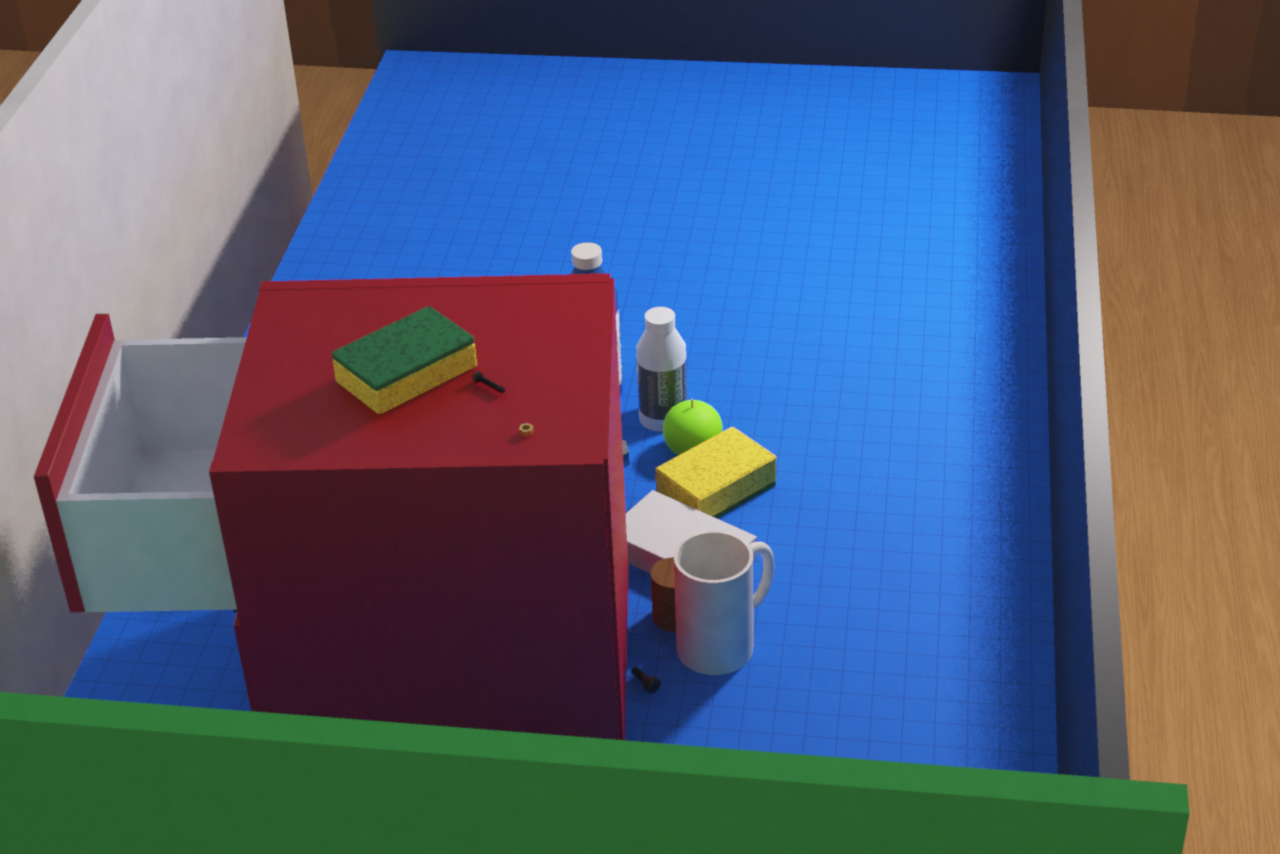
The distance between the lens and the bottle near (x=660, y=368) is 2.10m.
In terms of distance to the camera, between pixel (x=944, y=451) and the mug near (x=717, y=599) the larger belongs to pixel (x=944, y=451).
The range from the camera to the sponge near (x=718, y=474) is 2.03m.
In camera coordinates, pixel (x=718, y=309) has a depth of 2.32m.
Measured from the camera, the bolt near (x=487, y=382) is 1.66m away.
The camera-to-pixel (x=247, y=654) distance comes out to 1.70m.
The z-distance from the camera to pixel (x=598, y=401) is 1.64m.
